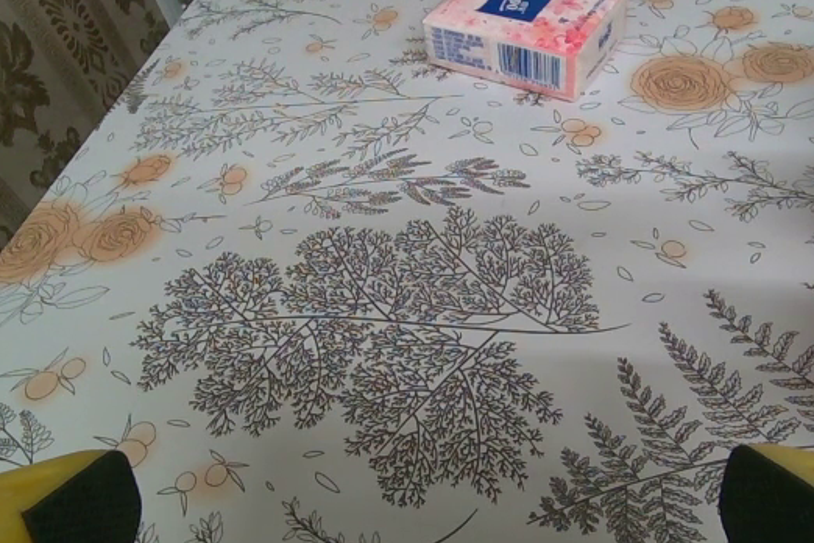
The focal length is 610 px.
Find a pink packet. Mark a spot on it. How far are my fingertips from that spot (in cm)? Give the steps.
Where the fingertips would meet: pixel (428, 476), depth ≈ 9.4 cm
Pink packet: pixel (524, 30), depth ≈ 25.0 cm
Forward = object depth - fingertip depth = 25.0 - 9.4 = 15.6 cm
Right of the fingertips ≈ 4.3 cm
Down from the fingertips ≈ -12.6 cm
Total distance = √(forward² + right² + down²) = √(15.6² + 4.3² + (-12.6)²) = 20.5 cm
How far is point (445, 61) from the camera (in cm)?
28.2
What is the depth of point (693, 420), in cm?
16.3
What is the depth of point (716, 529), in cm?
14.5
